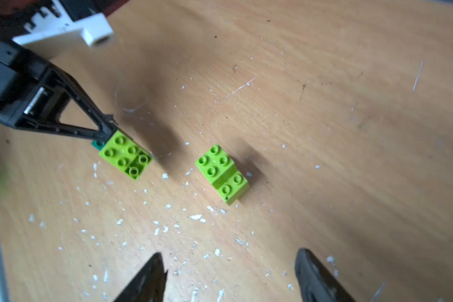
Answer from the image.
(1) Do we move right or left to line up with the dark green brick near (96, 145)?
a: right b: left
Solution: b: left
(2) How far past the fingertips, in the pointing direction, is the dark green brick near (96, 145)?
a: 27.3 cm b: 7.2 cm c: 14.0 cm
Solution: c: 14.0 cm
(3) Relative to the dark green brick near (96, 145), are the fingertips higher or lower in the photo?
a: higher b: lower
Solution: b: lower
